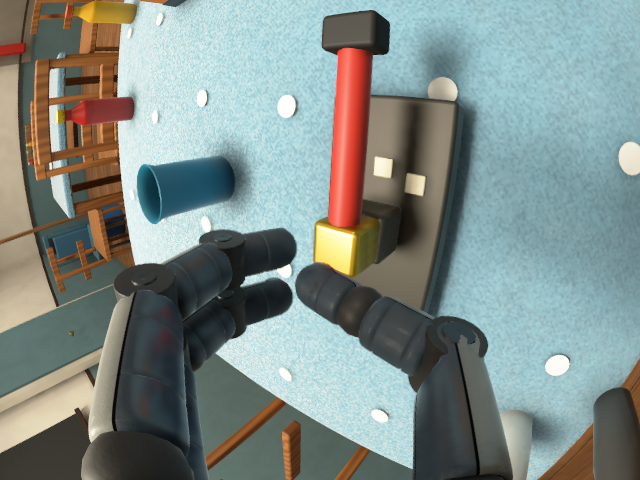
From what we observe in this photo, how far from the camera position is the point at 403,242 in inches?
9.93

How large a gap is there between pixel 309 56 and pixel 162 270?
0.293 m

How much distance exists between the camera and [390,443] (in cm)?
38.1

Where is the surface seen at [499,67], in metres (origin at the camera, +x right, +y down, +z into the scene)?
(0.145, -0.139, 0.188)

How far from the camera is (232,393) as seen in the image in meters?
1.810

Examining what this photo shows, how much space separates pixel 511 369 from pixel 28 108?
5235mm

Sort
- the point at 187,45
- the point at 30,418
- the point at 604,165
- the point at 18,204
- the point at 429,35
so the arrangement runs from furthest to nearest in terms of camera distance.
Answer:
the point at 18,204 > the point at 30,418 > the point at 187,45 > the point at 429,35 > the point at 604,165

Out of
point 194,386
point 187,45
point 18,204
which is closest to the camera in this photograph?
point 194,386

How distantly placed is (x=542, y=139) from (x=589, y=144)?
0.137 feet

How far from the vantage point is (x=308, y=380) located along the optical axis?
441mm

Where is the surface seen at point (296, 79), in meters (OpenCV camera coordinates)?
(-0.026, -0.176, 0.302)

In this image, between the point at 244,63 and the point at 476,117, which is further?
the point at 244,63

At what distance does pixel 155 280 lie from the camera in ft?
0.231

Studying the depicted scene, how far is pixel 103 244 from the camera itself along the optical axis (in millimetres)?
2019

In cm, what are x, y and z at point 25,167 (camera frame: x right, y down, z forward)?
(-417.5, -102.8, 279.0)

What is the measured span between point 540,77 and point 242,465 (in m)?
1.882

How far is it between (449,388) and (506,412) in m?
0.310

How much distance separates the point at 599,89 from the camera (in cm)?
14.3

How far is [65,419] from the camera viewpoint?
1243 mm

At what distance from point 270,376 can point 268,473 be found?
129.8 cm

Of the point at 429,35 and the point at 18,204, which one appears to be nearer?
the point at 429,35

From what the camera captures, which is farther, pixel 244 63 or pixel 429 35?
pixel 244 63

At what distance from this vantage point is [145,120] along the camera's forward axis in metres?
0.525
